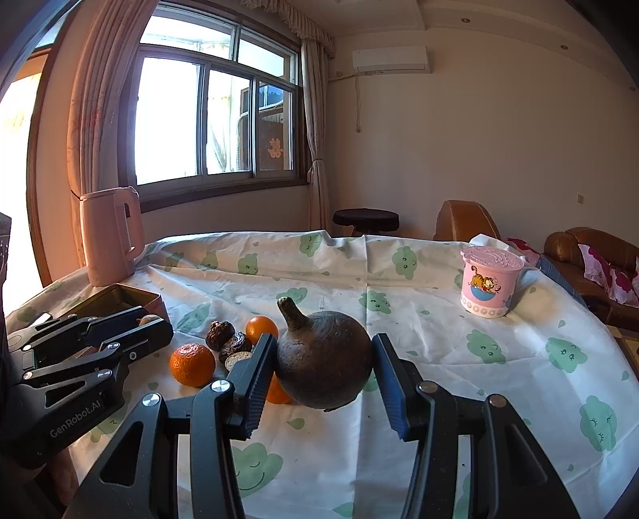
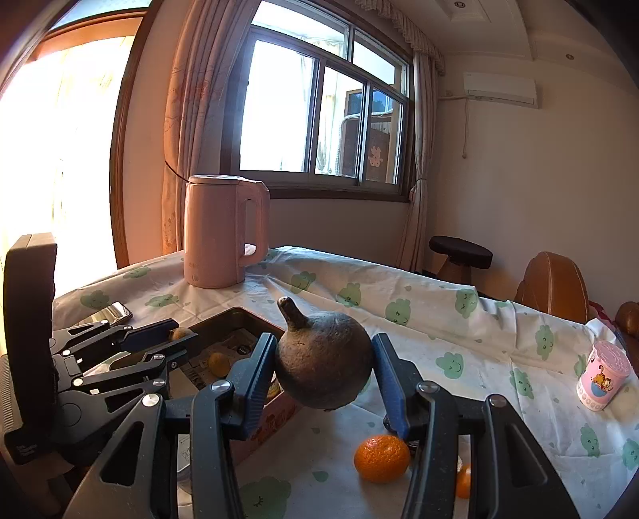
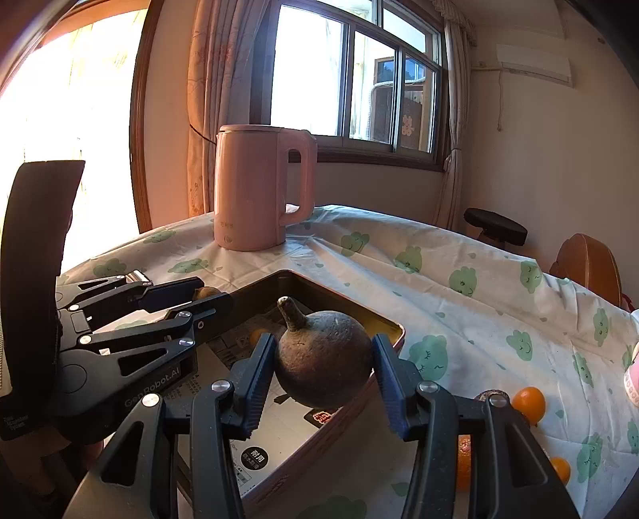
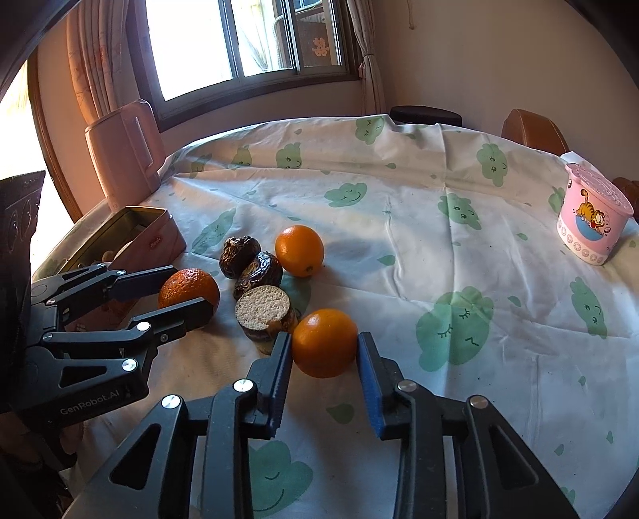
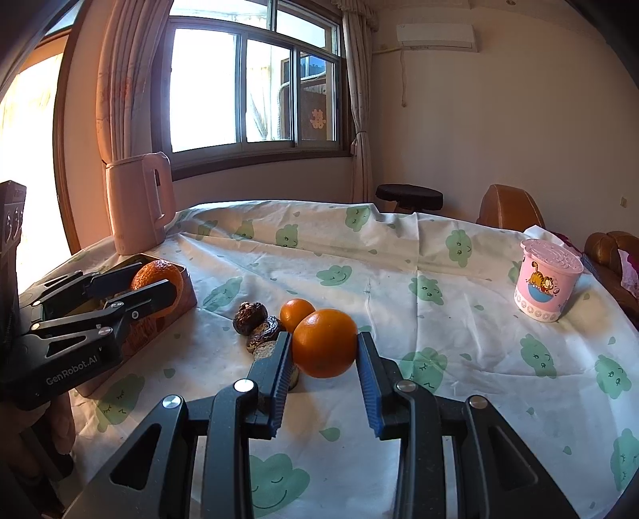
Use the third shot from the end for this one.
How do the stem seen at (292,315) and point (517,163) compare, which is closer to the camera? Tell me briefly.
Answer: The stem seen at (292,315) is nearer the lens.
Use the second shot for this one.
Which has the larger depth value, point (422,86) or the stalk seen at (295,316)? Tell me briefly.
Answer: It would be point (422,86).
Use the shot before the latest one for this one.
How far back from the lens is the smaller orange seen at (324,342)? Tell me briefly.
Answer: Maybe 4.3 in.
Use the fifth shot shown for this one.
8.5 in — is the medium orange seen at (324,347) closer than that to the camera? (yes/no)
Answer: Yes.
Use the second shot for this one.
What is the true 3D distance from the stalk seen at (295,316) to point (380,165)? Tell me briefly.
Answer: Around 87.1 in.
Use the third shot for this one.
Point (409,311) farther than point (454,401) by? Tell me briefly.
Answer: Something like 8.2 in.
